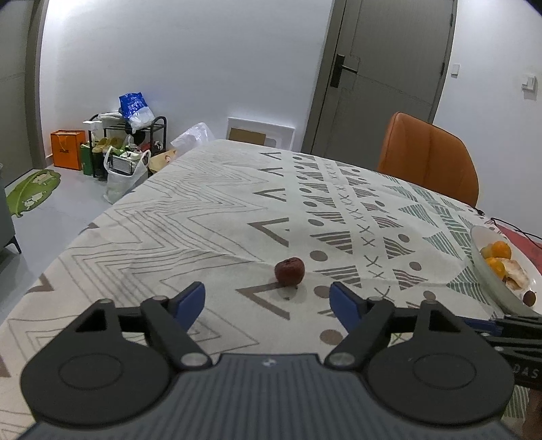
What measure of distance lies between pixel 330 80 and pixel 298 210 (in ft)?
4.872

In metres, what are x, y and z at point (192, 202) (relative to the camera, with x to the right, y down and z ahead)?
(-0.088, -0.028, 0.285)

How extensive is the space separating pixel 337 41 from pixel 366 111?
522 mm

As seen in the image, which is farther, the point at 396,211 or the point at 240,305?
the point at 396,211

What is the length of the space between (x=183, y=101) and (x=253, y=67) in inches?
21.31

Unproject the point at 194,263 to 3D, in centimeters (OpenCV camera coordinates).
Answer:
(-6.3, 3.2, 20.7)

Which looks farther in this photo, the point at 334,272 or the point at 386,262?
the point at 386,262

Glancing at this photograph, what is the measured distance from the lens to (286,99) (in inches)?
59.56

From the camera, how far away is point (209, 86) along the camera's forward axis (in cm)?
149.5

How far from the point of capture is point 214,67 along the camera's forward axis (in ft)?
4.653

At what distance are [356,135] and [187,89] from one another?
1.217 meters

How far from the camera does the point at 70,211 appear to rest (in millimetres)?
1307

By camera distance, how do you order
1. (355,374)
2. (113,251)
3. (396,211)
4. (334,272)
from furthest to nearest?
(396,211)
(334,272)
(113,251)
(355,374)

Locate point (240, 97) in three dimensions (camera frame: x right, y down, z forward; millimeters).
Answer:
(-187, -860, 1526)

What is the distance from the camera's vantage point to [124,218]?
23.6 centimetres

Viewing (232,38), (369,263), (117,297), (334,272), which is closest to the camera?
(117,297)

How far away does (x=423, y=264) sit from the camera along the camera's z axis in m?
0.264

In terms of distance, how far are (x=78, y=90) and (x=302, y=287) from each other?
2418mm

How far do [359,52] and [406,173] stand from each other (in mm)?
1123

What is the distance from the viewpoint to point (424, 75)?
1.272 metres

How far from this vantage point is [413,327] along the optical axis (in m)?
0.084

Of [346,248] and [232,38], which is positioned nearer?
[346,248]

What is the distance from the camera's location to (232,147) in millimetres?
479
